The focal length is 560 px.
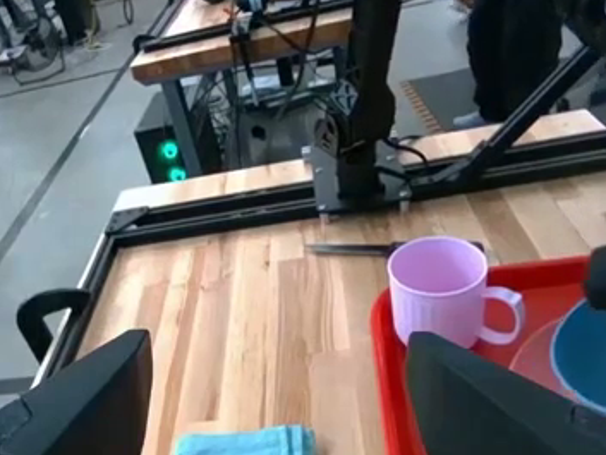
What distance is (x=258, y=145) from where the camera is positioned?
2472 mm

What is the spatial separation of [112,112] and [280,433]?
3.924 m

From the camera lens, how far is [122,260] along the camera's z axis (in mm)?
799

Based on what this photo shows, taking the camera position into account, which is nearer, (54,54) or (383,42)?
(383,42)

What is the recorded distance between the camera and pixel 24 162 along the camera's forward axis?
3.526m

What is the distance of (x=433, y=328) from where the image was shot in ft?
1.734

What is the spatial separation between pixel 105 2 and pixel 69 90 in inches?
88.19

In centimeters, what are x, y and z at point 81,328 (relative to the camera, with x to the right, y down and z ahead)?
(-27.9, 12.7, 66.5)

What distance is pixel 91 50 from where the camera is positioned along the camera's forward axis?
549.6 cm

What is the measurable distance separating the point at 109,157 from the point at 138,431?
348.9 centimetres

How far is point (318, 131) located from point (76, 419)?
74.7 cm

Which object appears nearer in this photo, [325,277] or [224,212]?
[325,277]

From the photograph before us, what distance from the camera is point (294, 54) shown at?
5.820 feet

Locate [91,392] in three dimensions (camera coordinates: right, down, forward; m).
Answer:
(-0.029, 0.023, 0.073)

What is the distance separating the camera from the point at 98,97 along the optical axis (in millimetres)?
4347

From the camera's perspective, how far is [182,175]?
2386mm

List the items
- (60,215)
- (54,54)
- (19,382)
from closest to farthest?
(19,382), (60,215), (54,54)

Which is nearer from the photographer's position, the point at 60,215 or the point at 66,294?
the point at 66,294

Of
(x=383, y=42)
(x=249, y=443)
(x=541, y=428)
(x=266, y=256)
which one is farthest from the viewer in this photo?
(x=266, y=256)

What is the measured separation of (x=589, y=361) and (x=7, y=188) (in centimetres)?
345.9

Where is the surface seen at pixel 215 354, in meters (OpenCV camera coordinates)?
(-0.099, 0.142, 0.609)

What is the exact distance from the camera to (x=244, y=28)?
179.1 cm

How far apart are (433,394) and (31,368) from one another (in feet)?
6.879
